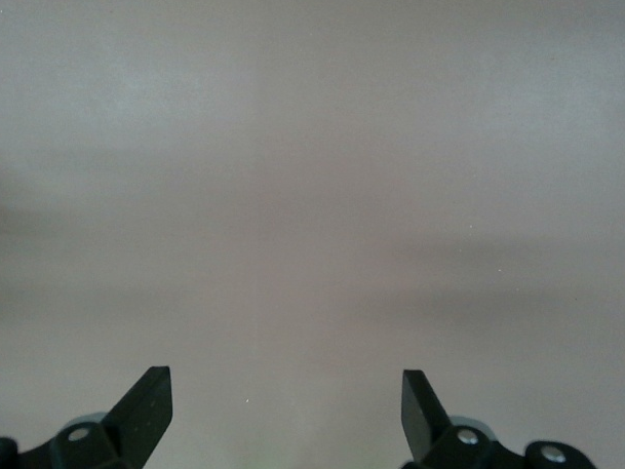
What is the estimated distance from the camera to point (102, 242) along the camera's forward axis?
0.569m

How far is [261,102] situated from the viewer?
0.526 m

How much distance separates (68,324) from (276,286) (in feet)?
1.053

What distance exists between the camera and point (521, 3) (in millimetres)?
498

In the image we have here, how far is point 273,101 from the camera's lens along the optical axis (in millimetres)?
525

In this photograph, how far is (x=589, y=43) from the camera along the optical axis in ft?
1.664

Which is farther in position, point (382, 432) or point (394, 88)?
point (382, 432)

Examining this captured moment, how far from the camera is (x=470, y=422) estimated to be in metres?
0.623

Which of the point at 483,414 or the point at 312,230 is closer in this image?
the point at 312,230

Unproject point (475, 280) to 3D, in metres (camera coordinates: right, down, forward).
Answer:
(0.238, 0.067, 0.576)

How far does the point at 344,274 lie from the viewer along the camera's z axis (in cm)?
57.6

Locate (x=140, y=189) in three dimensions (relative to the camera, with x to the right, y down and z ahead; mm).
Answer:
(-239, -63, 552)

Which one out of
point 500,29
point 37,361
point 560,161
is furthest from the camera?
point 37,361

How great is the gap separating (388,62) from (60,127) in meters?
0.449

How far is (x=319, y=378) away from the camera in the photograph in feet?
2.004

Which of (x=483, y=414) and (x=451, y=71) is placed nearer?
(x=451, y=71)

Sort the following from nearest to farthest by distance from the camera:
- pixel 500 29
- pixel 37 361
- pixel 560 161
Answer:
pixel 500 29 < pixel 560 161 < pixel 37 361

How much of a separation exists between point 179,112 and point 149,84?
5.2cm

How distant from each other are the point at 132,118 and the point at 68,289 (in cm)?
27.1

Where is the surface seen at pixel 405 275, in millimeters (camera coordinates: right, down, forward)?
(135, 59, 575)

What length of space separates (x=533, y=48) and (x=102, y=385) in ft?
2.579

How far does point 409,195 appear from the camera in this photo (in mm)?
551

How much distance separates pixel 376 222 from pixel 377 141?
0.365 ft
